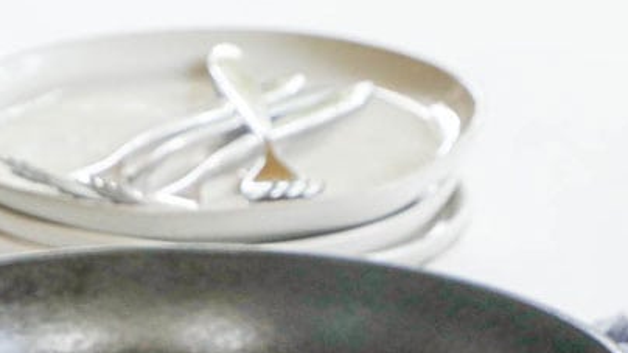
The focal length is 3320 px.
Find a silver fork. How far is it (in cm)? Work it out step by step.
Location: (140, 151)
Edges: (28, 181), (305, 80)
Apparent size = √((305 − 28)² + (181 − 80)²) = 295 px
Actual size ≈ 12.7 cm
Depth = focal length × actual size / apparent size = 3320 × 12.7 / 295 = 142.9 cm
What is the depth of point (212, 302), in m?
1.25
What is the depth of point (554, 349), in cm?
118.0
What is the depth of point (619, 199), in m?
1.56
